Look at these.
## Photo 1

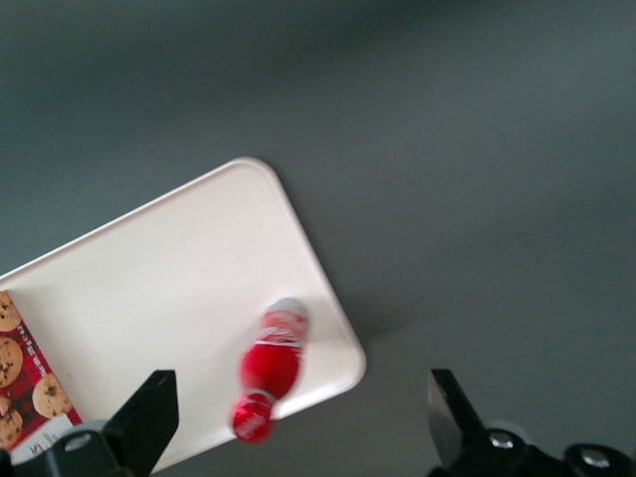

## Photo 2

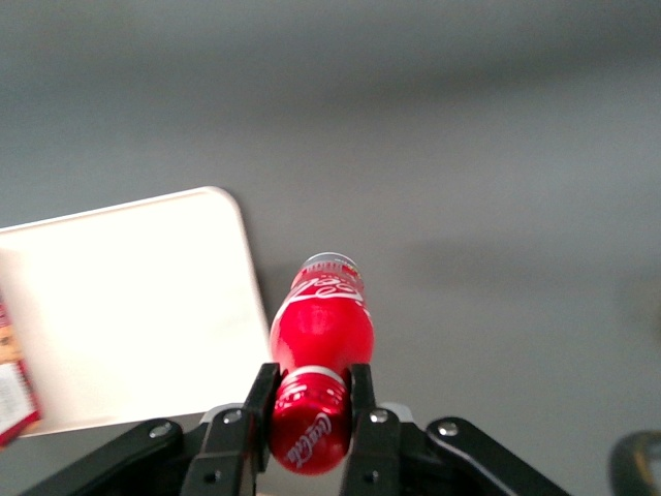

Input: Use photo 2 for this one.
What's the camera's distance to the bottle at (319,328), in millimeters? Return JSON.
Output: {"answer_mm": 155}
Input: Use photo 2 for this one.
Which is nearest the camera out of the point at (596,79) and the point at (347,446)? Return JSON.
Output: {"answer": "point at (347,446)"}
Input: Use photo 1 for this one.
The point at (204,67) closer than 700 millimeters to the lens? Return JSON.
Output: {"answer": true}
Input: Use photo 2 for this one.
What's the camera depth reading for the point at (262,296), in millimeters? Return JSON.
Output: {"answer_mm": 450}
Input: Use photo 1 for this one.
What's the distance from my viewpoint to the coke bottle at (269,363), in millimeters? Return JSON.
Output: {"answer_mm": 323}
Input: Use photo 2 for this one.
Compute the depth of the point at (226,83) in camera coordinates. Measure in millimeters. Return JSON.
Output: {"answer_mm": 411}
